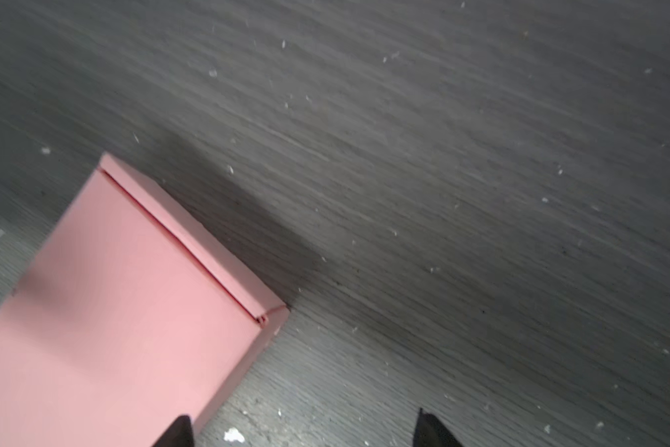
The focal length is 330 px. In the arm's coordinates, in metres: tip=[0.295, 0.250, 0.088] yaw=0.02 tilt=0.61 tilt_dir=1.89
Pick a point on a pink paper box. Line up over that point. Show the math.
Pink paper box: at (134, 323)
Spot straight below the gripper: (332, 365)
Gap right in the image: about -0.080 m
Gap up in the image: about 0.024 m
Image right, in the arm's axes = (cos(yaw), sin(yaw)) = (cos(0.02), sin(0.02)) = (1.000, 0.020)
Image up, in the arm's axes = (-sin(yaw), cos(yaw)) = (-0.020, 1.000)
Move = gap right * image right + gap up * image up = -0.080 * (1.000, 0.020) + 0.024 * (-0.020, 1.000) = (-0.080, 0.022) m
Goal = tip + move = (0.295, 0.250) + (-0.080, 0.022) = (0.215, 0.272) m
Distance to move = sqrt((-0.080)^2 + 0.022^2) = 0.083 m
Lined up already (within 0.02 m)? 0.083 >= 0.02, so no
